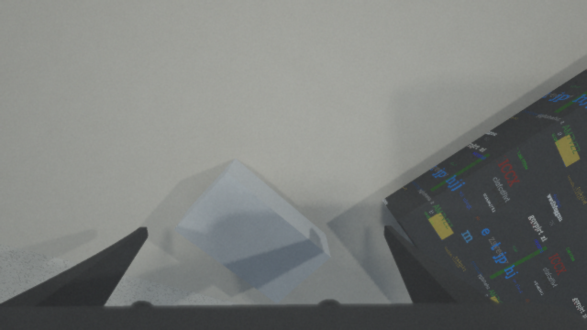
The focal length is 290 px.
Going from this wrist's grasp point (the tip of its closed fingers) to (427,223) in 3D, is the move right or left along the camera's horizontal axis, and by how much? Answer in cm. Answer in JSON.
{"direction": "right", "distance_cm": 7.0}

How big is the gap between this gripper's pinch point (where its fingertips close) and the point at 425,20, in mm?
109

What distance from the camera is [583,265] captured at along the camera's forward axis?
13.5 centimetres

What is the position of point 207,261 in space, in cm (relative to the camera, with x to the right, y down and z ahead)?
(-4.6, 5.2, 15.7)

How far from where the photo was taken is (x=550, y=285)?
138 millimetres

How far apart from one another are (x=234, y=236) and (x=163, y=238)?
0.05m

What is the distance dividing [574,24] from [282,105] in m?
0.13

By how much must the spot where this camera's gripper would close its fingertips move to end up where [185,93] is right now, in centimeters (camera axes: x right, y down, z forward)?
(-3.6, -5.9, 0.8)

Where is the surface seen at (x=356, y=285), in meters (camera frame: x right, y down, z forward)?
(0.036, 0.068, 0.164)

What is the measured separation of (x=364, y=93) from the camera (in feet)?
0.42

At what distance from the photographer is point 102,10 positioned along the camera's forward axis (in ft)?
0.38

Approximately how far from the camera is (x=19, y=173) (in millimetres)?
138

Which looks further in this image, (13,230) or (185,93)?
(13,230)

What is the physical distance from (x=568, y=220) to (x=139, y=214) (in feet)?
0.65

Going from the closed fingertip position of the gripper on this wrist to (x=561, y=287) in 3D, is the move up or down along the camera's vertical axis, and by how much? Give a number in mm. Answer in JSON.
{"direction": "down", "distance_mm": 32}

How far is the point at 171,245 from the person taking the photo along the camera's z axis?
0.15m

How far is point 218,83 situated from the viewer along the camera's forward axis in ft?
0.41

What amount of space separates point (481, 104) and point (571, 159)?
40 mm

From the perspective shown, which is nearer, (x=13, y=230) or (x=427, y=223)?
(x=427, y=223)

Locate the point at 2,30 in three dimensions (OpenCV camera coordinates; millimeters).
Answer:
(-119, -55, 118)

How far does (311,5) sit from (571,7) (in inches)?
4.23

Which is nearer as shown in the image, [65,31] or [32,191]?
[65,31]

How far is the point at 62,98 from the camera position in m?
0.13

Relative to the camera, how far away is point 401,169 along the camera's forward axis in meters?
0.14

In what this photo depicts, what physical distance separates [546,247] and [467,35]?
10.1 centimetres
